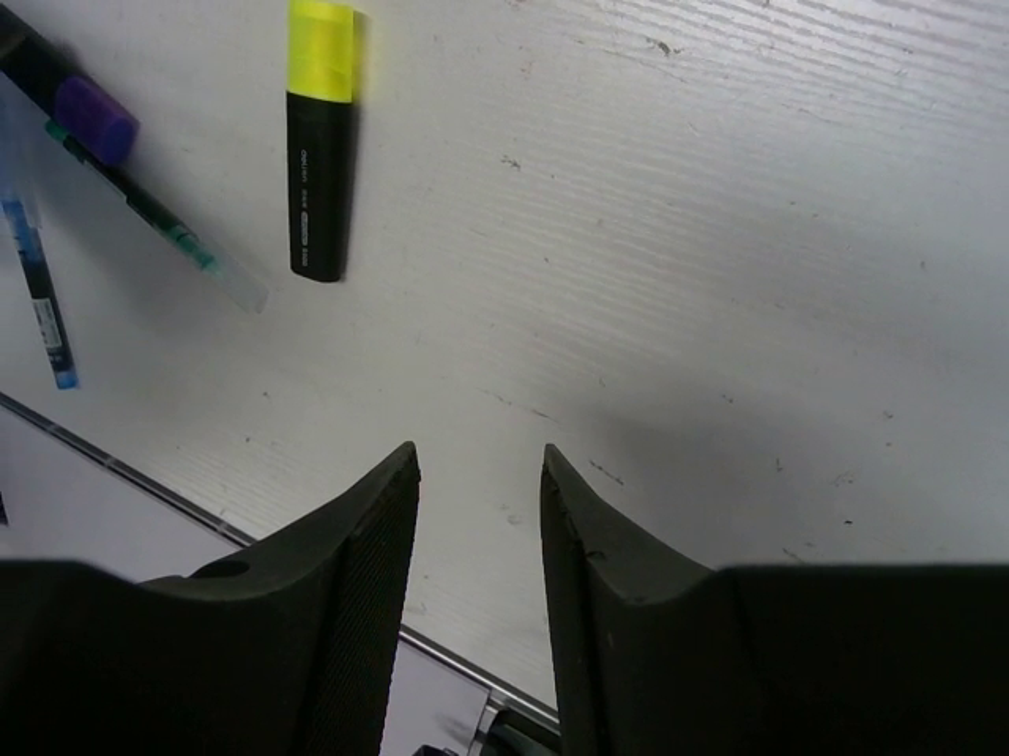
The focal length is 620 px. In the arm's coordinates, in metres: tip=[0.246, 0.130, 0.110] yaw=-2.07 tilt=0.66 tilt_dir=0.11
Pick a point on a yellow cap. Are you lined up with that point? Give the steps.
Yellow cap: pixel (320, 46)
Going straight down, the gripper lands at: (595, 345)
Error right in the picture: about -0.104 m
Error up in the picture: about 0.105 m
Picture right, in the arm's axes = (cos(yaw), sin(yaw)) = (cos(-2.07), sin(-2.07)) = (-0.479, -0.878)
Picture up, in the arm's axes = (-sin(yaw), cos(yaw)) = (0.878, -0.479)
Move = error right * picture right + error up * picture up = -0.104 * (-0.479, -0.878) + 0.105 * (0.878, -0.479) = (0.142, 0.041) m
Goal = tip + move = (0.246, 0.130) + (0.142, 0.041) = (0.388, 0.171) m
Length of the move = sqrt(0.142^2 + 0.041^2) = 0.148 m
Lined up (within 0.02 m)? 0.148 >= 0.02, so no
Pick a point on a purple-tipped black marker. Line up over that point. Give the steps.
Purple-tipped black marker: pixel (33, 63)
Going straight down, the gripper lands at: (595, 345)
Error right in the picture: about -0.266 m
Error up in the picture: about 0.106 m
Picture right, in the arm's axes = (cos(yaw), sin(yaw)) = (cos(-2.07), sin(-2.07)) = (-0.479, -0.878)
Picture up, in the arm's axes = (-sin(yaw), cos(yaw)) = (0.878, -0.479)
Move = error right * picture right + error up * picture up = -0.266 * (-0.479, -0.878) + 0.106 * (0.878, -0.479) = (0.220, 0.183) m
Goal = tip + move = (0.246, 0.130) + (0.220, 0.183) = (0.466, 0.313) m
Length of the move = sqrt(0.220^2 + 0.183^2) = 0.286 m
Lined up before the move (within 0.02 m)? 0.286 >= 0.02, so no
